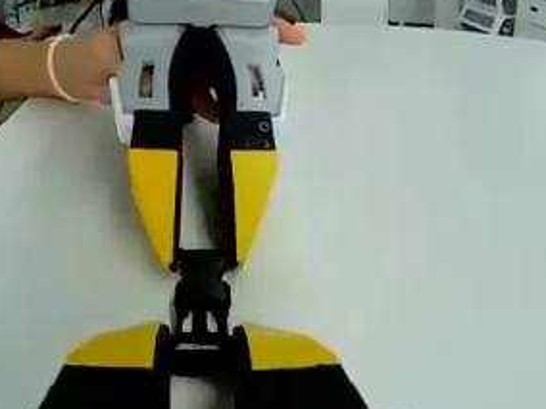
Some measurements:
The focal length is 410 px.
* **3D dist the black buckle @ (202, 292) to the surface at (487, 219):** 6.1 inches
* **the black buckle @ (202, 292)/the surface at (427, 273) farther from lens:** The surface at (427, 273)
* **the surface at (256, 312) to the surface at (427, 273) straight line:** 3.0 inches
